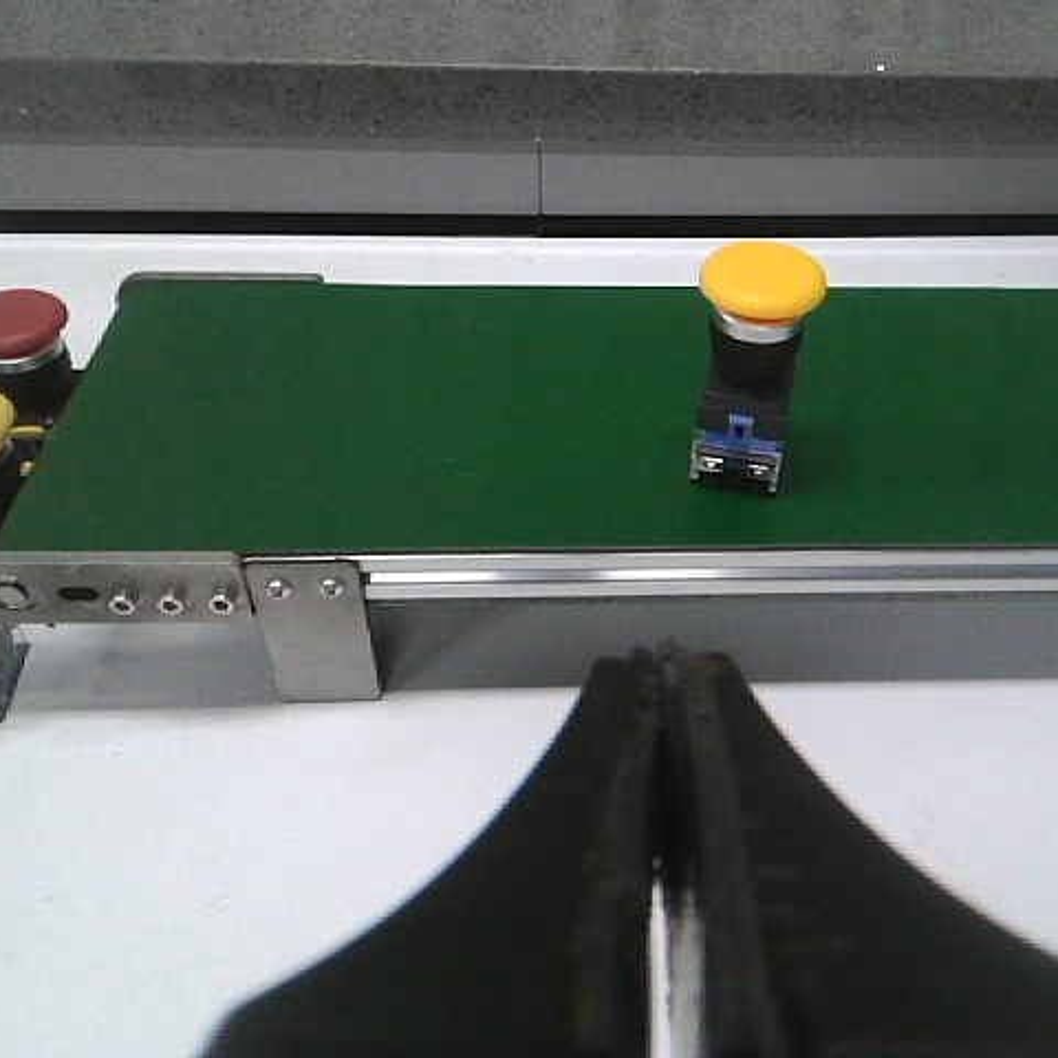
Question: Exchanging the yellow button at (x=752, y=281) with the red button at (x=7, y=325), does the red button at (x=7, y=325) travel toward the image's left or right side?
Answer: Right.

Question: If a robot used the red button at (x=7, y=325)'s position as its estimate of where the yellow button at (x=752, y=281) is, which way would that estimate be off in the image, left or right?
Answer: Left.

